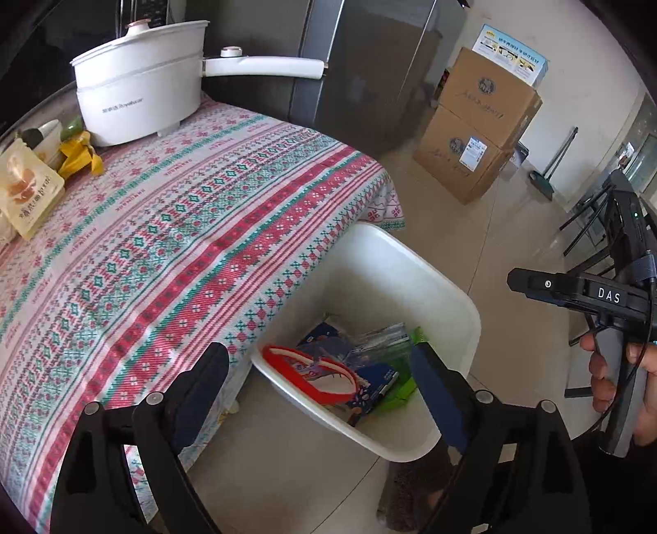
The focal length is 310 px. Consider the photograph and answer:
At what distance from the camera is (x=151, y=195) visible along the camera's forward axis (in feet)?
0.719

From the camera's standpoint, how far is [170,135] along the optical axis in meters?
0.289

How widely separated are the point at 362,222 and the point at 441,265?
1.608 ft

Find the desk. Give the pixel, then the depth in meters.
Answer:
(172,245), 0.191 meters

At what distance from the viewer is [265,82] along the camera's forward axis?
0.438 metres

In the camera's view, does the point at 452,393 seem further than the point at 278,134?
No

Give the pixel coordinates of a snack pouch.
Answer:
[28,194]

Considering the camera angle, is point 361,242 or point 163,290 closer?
point 163,290

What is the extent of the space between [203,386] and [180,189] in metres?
0.234

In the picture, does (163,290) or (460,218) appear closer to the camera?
(163,290)

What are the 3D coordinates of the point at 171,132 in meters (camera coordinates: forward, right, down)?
(0.295, -0.231, -0.225)

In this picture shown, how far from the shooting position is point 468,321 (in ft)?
0.949

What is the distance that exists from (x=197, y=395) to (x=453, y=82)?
114.3 centimetres

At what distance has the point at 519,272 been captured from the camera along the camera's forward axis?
6.19 inches

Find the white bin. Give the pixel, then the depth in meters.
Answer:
(458, 303), 0.299 meters

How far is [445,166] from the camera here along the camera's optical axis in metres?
0.909

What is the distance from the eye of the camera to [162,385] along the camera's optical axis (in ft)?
0.439

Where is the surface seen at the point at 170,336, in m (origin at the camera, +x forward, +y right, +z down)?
(0.153, -0.106, 0.041)

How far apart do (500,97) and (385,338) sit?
3.085 ft

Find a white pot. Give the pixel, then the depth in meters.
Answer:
[140, 95], 0.205 meters

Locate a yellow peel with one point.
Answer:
[80, 153]

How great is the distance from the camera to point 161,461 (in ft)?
0.126
